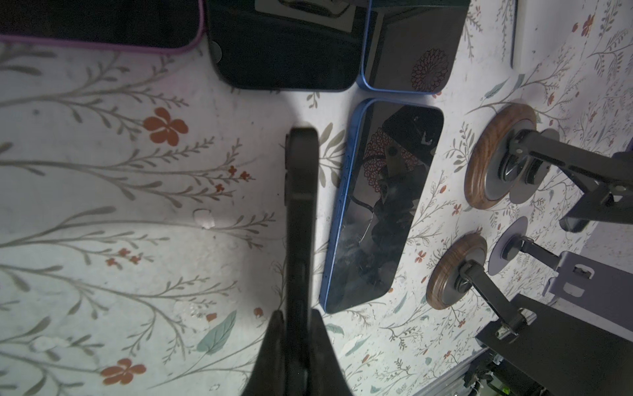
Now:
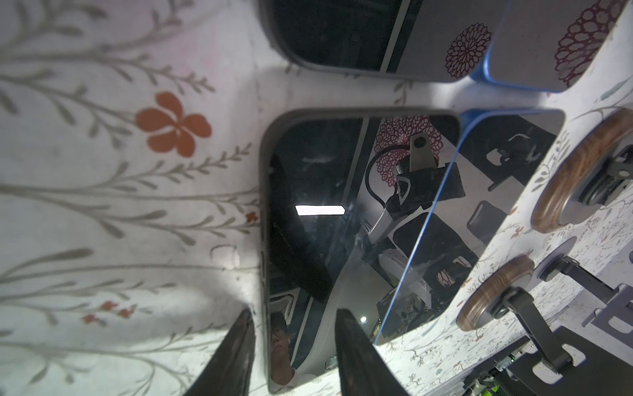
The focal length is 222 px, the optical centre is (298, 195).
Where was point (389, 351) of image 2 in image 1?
[364, 326]
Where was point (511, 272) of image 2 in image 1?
[462, 246]
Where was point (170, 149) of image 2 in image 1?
[164, 141]
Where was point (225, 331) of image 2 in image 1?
[208, 283]
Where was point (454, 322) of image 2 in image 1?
[424, 300]
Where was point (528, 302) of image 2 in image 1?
[480, 271]
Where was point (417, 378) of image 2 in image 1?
[405, 365]
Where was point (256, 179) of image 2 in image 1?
[220, 160]
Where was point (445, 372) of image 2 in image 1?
[436, 363]
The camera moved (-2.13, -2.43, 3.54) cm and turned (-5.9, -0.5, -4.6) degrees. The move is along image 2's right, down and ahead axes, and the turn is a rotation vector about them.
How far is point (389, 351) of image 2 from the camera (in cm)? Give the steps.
In image 1: (364, 326)
Lens distortion: small, but non-square pixels can throw off triangulation
Depth by eye ~ 19.0 cm
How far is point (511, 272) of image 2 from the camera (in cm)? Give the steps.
In image 1: (462, 246)
Lens distortion: small
Without the rotation = (462, 246) rotated by (5.9, 0.5, 4.6) degrees = (458, 235)
Parallax in x = 458 - 511 = -53 px
Pixels from centre = 458 - 298 = 160 px
Depth = (focal length * move right - pixels from centre * move ahead) / parallax = (222 * (-2.13) - 160 * 3.54) / (-53) = (-472.86 - 566.4) / (-53) = -1039.26 / (-53) = 19.6 cm
